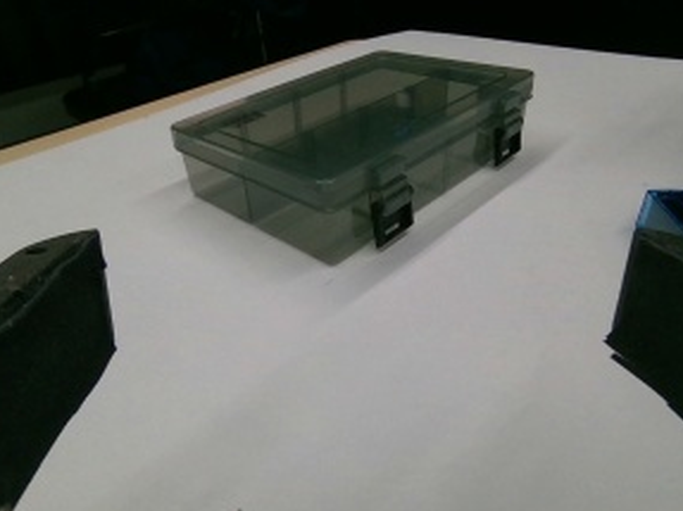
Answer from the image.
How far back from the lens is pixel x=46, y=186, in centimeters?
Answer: 35.2 cm
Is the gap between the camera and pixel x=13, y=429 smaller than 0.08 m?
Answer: Yes
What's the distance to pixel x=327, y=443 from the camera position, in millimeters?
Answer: 175 mm
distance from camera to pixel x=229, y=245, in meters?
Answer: 0.277 m
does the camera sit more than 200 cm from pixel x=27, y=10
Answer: No
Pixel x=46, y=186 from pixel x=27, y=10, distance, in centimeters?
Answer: 146.0 cm
